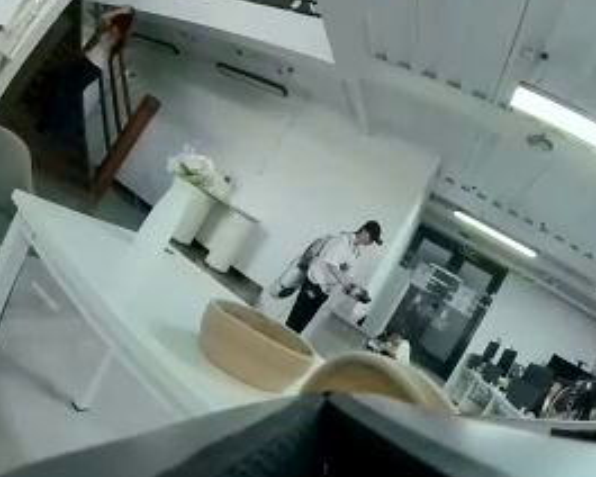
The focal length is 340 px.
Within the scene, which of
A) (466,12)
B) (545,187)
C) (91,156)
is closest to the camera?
(466,12)

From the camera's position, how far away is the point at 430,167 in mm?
3694

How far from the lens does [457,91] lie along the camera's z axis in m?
2.524

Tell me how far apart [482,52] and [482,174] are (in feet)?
6.089

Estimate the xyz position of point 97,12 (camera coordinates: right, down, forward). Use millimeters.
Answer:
(-3229, -3546, 4350)

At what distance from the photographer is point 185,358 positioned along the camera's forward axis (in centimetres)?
49.9

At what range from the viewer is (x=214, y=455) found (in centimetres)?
6.9

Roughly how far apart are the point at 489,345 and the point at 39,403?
16.816ft

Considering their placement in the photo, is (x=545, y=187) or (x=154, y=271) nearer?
(x=154, y=271)

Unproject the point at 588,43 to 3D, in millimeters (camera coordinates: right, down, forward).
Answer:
(1662, -1114, 1391)

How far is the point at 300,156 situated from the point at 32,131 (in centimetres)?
290.5

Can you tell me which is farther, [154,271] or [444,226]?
[444,226]

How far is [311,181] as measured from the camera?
3.974 m

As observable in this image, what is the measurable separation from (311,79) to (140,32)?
10.532 ft

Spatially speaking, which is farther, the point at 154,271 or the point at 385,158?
the point at 385,158

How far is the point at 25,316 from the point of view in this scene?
4.586ft

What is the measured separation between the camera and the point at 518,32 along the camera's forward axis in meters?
1.668

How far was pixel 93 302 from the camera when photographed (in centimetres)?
51.1

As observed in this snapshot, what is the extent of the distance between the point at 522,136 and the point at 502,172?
3.278 feet

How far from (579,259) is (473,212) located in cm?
158.8

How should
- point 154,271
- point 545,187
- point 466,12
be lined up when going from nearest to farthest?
1. point 154,271
2. point 466,12
3. point 545,187

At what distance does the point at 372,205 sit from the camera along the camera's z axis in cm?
377.1

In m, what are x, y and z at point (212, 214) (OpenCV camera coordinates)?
(-1.073, -0.292, 4.189)
